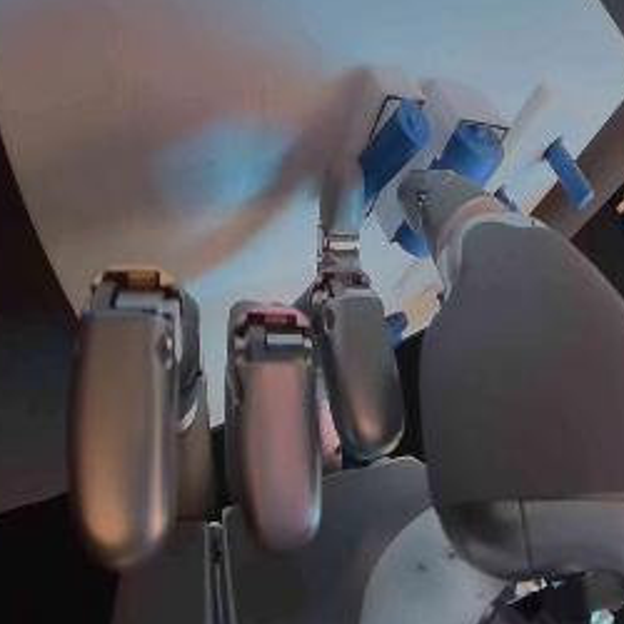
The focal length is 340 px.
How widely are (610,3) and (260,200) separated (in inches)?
7.81

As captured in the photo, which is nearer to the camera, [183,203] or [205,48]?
[205,48]

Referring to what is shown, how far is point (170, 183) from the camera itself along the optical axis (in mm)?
106

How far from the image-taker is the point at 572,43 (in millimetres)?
112

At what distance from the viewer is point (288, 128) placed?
0.354 feet

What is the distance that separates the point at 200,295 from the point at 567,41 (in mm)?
211

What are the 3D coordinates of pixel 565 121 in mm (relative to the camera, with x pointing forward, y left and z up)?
(163, -164, 101)

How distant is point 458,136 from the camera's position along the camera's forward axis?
11.0 cm

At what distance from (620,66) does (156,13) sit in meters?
0.27

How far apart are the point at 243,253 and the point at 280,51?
79 mm

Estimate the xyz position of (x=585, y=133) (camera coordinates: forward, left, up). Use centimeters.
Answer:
(19.5, -21.9, 11.6)

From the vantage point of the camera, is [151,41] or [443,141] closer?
[151,41]

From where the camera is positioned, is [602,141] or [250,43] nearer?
[250,43]

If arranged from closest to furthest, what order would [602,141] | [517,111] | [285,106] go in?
[285,106] → [517,111] → [602,141]

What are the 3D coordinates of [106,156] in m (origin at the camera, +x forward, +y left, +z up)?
(0.087, 0.062, 0.034)

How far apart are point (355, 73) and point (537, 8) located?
3.35 inches

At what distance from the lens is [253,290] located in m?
0.18

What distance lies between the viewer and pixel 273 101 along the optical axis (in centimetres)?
9.7

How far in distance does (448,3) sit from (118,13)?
3.84 inches

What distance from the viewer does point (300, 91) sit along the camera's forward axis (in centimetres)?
9.8

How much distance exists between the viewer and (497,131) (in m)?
0.12

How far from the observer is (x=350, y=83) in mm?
102

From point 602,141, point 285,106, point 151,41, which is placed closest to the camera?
point 151,41
